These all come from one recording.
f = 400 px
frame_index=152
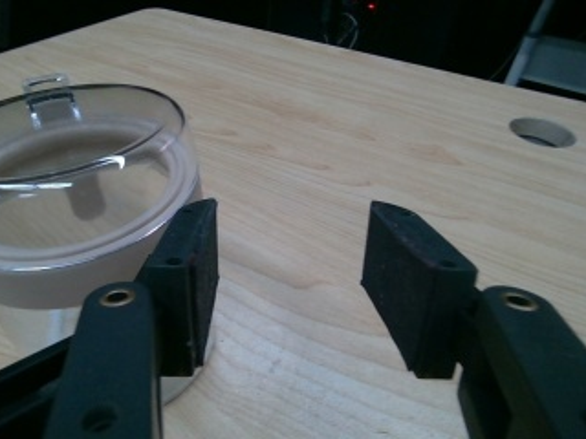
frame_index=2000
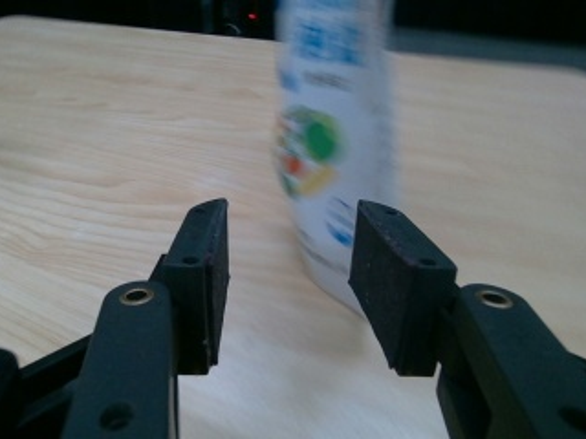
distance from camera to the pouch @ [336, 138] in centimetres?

15.0 cm

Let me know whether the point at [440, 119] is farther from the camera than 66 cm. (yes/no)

no

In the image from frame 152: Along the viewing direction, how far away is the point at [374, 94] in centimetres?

38.9 cm

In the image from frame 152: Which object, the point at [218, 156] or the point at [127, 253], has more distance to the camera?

the point at [218, 156]

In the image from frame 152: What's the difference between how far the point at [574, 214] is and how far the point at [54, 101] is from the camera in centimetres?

12.6 cm

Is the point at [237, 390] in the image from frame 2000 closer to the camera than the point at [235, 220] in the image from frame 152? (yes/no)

yes

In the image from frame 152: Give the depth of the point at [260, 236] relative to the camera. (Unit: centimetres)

23.6 cm

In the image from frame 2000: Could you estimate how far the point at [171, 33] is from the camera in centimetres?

52.0 cm

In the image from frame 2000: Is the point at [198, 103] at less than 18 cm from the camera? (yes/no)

no

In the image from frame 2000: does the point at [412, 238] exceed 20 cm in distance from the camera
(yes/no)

no

